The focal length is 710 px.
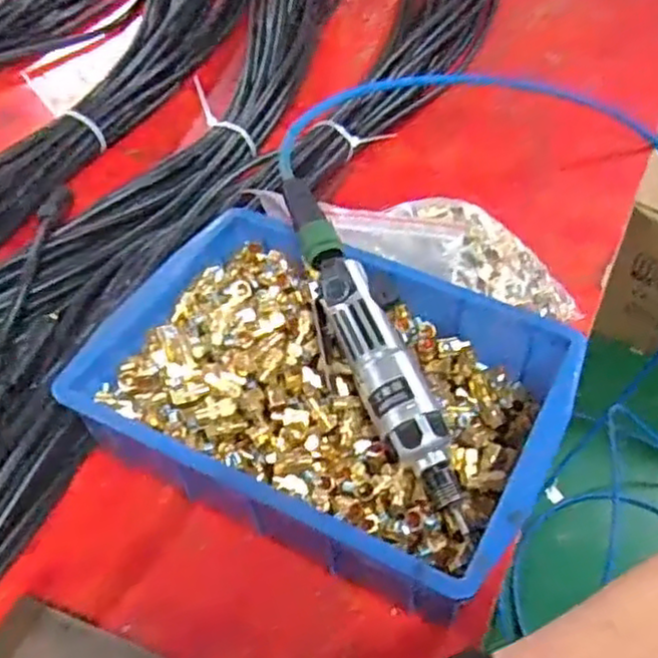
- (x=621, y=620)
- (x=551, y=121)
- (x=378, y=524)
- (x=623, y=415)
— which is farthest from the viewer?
(x=623, y=415)

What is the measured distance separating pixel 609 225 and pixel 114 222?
1.505 feet

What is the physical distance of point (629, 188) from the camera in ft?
2.24

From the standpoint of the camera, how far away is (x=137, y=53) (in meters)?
0.86

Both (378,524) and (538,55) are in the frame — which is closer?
(378,524)

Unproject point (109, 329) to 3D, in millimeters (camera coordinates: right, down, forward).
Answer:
(-151, 1, 506)

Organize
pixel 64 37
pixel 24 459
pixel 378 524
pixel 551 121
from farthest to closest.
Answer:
pixel 64 37 > pixel 551 121 > pixel 24 459 > pixel 378 524

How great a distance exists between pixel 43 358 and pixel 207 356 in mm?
136

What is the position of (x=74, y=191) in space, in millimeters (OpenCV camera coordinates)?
(-246, -134, 718)

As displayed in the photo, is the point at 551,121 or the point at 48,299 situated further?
the point at 551,121

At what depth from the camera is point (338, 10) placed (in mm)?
941

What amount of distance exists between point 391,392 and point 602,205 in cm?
37.1

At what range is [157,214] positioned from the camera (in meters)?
0.66

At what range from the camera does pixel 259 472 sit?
17.67 inches

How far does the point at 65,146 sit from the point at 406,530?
1.646ft

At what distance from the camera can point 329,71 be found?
33.09 inches

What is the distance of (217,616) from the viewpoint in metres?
0.44

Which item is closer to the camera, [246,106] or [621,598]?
[621,598]

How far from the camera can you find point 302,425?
45.9 cm

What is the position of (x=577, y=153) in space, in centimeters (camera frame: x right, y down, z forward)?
(25.0, -17.6, 70.7)

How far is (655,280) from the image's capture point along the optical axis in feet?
4.74

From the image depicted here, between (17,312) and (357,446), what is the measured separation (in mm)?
289

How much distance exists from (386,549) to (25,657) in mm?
220
